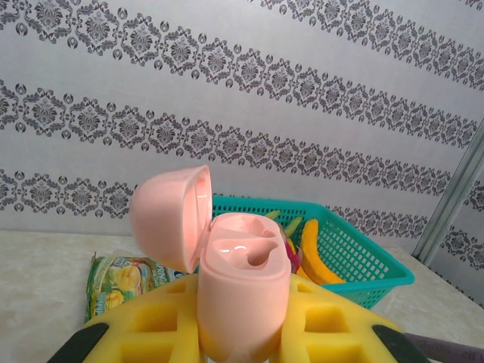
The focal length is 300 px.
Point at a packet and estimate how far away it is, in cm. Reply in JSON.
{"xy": [118, 279], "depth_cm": 40.9}
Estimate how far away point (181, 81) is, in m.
0.483
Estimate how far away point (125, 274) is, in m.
0.421
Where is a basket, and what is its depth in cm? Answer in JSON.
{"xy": [368, 268], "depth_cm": 53.3}
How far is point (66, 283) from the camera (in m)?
0.412
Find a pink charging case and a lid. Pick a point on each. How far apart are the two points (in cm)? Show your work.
Pink charging case: pixel (239, 249), depth ≈ 7.6 cm
Lid: pixel (170, 208), depth ≈ 6.1 cm
Difference across the image ≈ 1.8 cm
Depth difference = 7.6 − 6.1 = 1.5 cm
Distance = √(difference across the image² + depth difference²) = √(1.8² + 1.5²) = 2.3 cm
